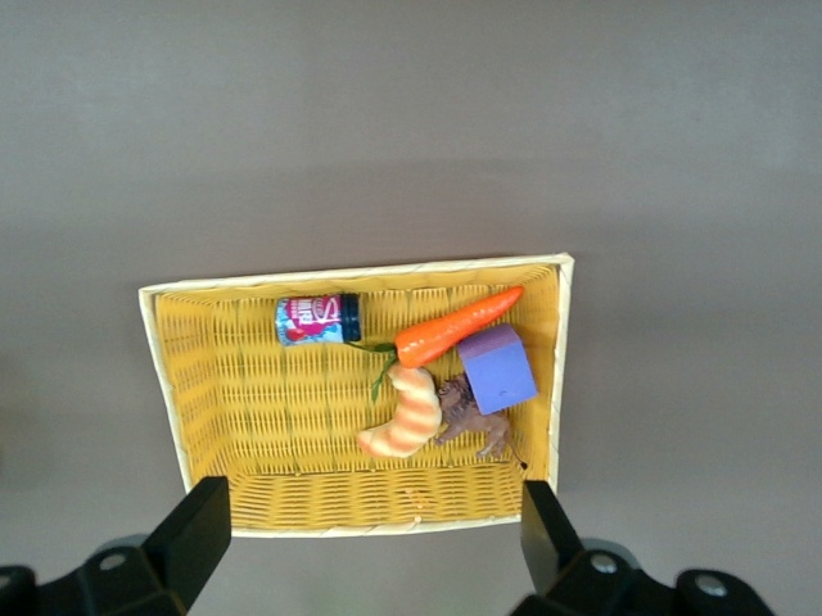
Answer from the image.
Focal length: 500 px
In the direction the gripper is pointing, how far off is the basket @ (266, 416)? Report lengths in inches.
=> Estimated 15 inches.
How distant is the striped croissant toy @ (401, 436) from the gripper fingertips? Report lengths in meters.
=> approx 0.37 meters
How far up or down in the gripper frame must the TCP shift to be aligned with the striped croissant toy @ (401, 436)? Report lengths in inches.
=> Move the gripper 5 inches down.
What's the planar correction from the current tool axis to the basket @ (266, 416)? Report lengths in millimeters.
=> The gripper should go 149 millimeters left and 103 millimeters down.
